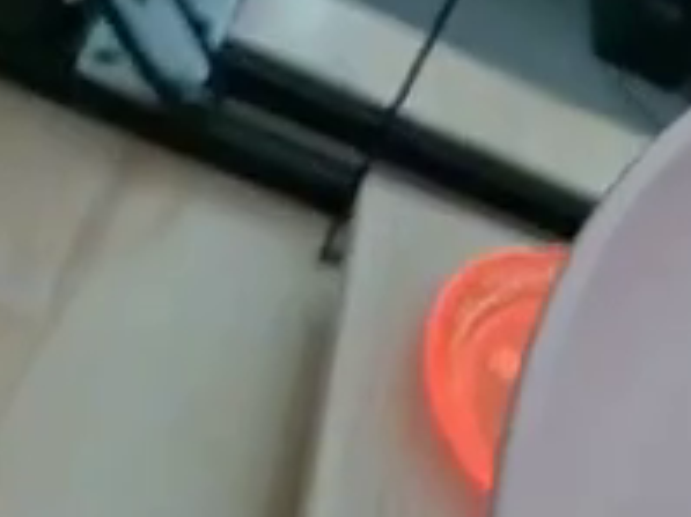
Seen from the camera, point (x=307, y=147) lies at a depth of 0.495 metres.
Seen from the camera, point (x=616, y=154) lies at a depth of 0.627 metres.
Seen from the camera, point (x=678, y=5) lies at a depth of 2.556 metres.
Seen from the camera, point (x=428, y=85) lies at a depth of 0.594 metres.
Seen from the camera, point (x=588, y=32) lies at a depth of 2.693 metres.
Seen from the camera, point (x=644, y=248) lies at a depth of 0.133 metres.
